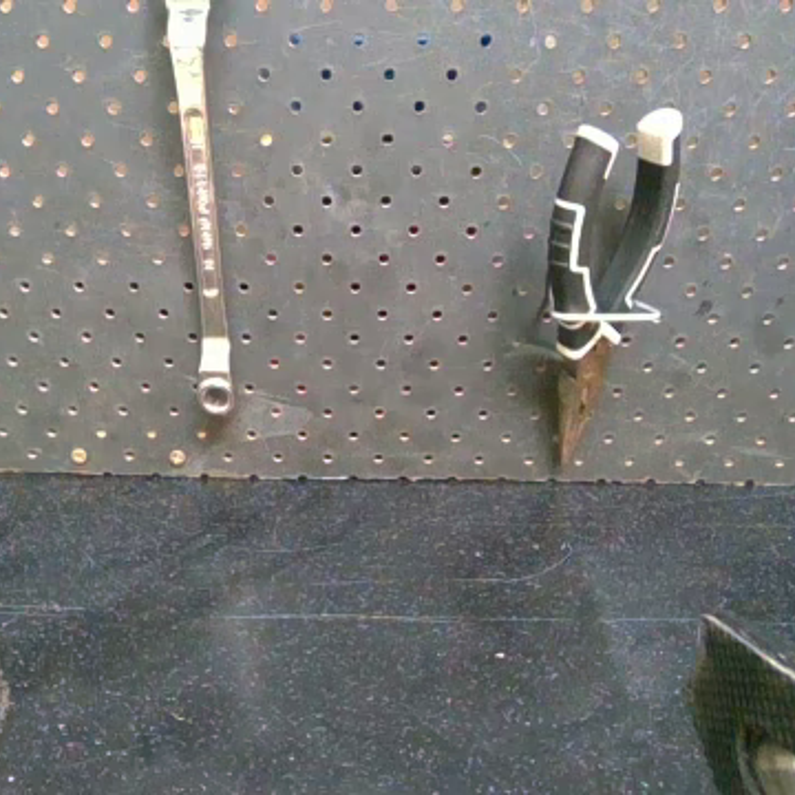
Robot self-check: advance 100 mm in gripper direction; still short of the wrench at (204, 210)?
yes
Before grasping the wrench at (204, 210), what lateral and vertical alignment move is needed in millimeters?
left: 69 mm and up: 9 mm
